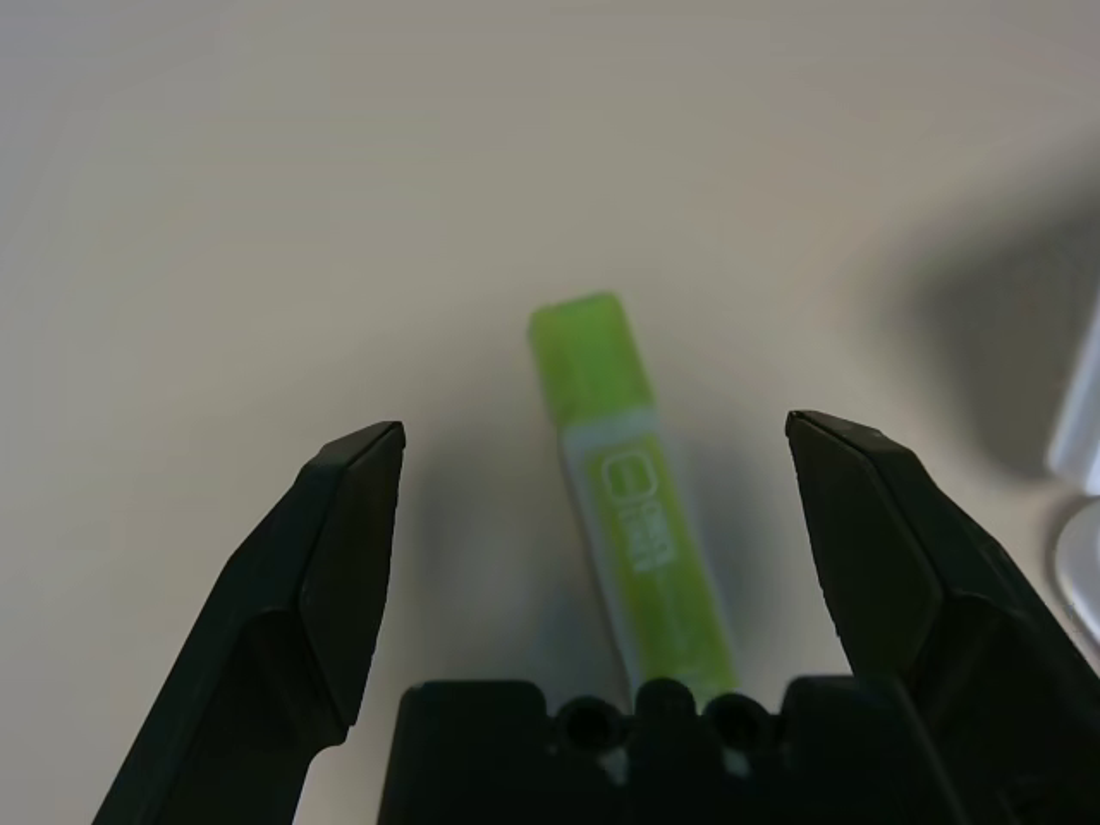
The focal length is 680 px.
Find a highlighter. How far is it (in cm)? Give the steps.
Position in the image: (631, 514)
Opposite edges: (580, 520), (677, 490)
Apparent span = √((677 - 580)² + (520 - 490)²) = 102 px
Physical span ≈ 2.4 cm
Distance = focal length × physical span / apparent span = 680 × 2.4 / 102 = 16.0 cm
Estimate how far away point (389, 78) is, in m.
0.219
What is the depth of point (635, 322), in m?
0.183
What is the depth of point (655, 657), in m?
0.143
